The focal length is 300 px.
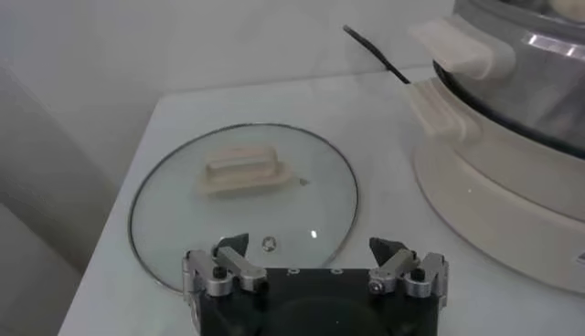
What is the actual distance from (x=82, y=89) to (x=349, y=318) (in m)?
0.622

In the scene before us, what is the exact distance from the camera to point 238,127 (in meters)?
0.480

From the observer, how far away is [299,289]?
0.475 feet

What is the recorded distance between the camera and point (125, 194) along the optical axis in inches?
15.43

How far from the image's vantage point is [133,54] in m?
0.519

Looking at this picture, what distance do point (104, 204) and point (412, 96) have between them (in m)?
0.732

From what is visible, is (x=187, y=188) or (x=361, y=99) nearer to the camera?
(x=187, y=188)

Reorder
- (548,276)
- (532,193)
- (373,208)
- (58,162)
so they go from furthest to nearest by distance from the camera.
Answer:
(58,162)
(373,208)
(548,276)
(532,193)

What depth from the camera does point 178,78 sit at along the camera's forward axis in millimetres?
558

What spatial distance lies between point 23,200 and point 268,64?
0.645 metres

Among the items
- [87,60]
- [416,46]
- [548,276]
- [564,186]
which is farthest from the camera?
[416,46]

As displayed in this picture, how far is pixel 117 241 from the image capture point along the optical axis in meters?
0.340

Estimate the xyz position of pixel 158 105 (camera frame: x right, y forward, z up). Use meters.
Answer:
(-0.249, 0.549, 0.117)

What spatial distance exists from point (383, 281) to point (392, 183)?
10.23 inches

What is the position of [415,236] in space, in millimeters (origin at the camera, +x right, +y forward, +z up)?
(133, 329, -73)

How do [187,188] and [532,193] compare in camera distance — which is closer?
[532,193]

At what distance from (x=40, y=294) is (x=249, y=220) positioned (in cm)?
52.8

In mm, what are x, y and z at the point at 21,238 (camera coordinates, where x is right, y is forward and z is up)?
(-512, 559, -130)

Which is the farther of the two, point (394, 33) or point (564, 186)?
point (394, 33)

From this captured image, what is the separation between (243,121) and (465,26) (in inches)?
13.42

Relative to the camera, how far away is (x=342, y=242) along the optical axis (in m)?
0.325

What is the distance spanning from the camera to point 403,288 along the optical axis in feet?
0.484

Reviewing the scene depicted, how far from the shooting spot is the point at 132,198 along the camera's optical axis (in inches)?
15.14
